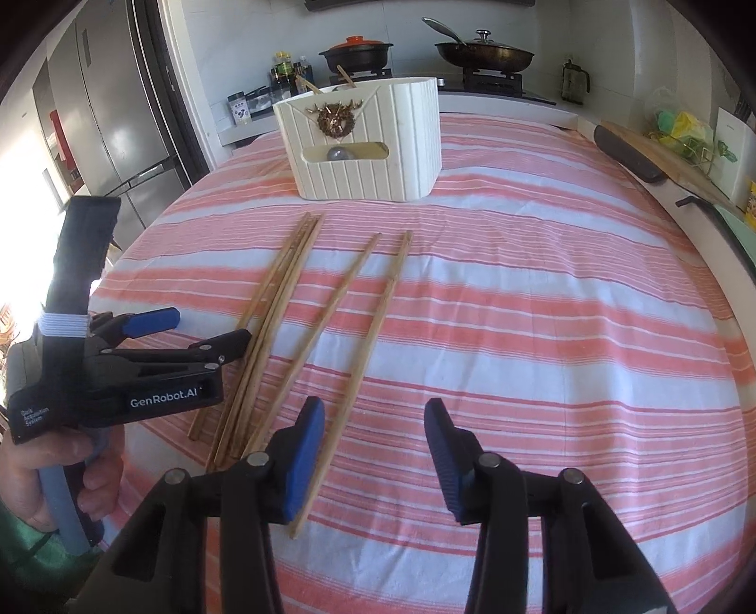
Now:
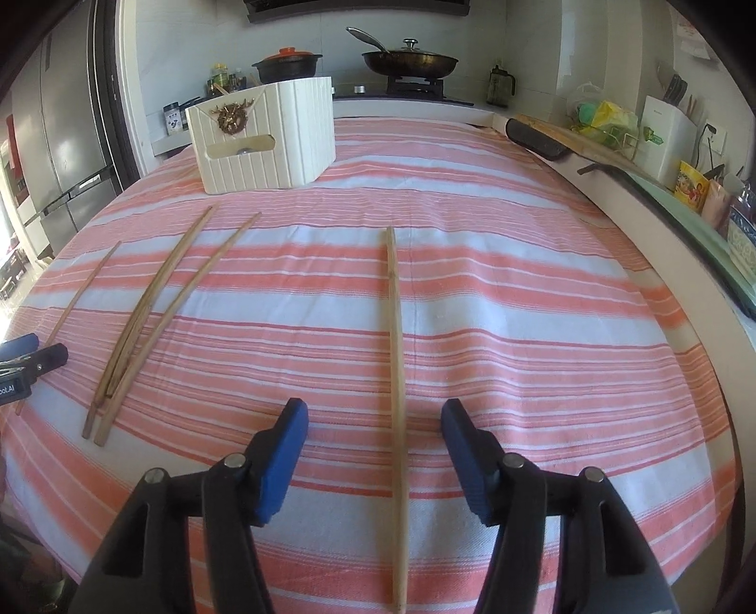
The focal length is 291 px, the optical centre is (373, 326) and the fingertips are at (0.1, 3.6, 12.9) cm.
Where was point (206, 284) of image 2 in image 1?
[336, 325]
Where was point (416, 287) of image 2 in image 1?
[561, 348]
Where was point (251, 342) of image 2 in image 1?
[409, 407]
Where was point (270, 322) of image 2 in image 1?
[427, 385]
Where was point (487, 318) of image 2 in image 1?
[621, 387]
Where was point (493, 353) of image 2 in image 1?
[625, 425]
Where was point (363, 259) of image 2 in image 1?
[510, 310]
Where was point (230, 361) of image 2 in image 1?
[388, 429]
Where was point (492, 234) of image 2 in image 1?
[615, 282]
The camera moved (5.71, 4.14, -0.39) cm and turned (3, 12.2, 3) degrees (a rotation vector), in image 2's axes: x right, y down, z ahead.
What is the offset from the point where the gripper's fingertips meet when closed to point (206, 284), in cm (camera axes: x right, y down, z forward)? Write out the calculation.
In image 1: (336, 325)
Lens distortion: too large to triangulate
Depth by eye ≈ 18.3 cm
Right of the camera ≈ -12.0 cm
Down from the camera ≈ -3.0 cm
Offset = (right, down, depth) - fingertips = (-12.0, -3.0, 18.3) - (0.1, 3.6, 12.9) = (-12.1, -6.6, 5.4) cm
If I closed now, would that point be between the fingertips? no
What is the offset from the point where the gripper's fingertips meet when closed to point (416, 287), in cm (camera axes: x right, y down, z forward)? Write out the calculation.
In image 1: (561, 348)
Lens distortion: too large to triangulate
Depth by eye ≈ 17.6 cm
Right of the camera = (x - centre x) * depth / focal length = (416 - 373) * 17.6 / 291 = 2.6 cm
Down from the camera = (y - centre y) * depth / focal length = (287 - 326) * 17.6 / 291 = -2.4 cm
Offset = (right, down, depth) - fingertips = (2.6, -2.4, 17.6) - (0.1, 3.6, 12.9) = (2.5, -6.0, 4.7) cm
If I closed now, would that point be between the fingertips? no
